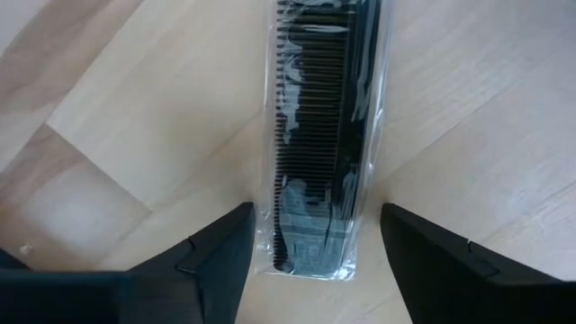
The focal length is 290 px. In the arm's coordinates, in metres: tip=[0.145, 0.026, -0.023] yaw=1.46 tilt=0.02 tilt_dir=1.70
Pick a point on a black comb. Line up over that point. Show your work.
Black comb: pixel (320, 135)
Going straight down, the gripper lands at: (317, 215)
Gap right in the image ≈ -0.001 m
Gap up in the image ≈ 0.033 m
Image right, in the arm's axes = (cos(yaw), sin(yaw)) = (cos(1.46), sin(1.46)) = (0.111, 0.994)
Image up, in the arm's axes = (-sin(yaw), cos(yaw)) = (-0.994, 0.111)
Move = gap right × image right + gap up × image up = -0.001 × (0.111, 0.994) + 0.033 × (-0.994, 0.111) = (-0.033, 0.003) m
Target = tip + move = (0.145, 0.026) + (-0.033, 0.003) = (0.112, 0.029) m
Length of the move = √((-0.033)² + 0.003²) = 0.033 m
Lined up before moving (within 0.02 m)? 0.033 ≥ 0.02, so no
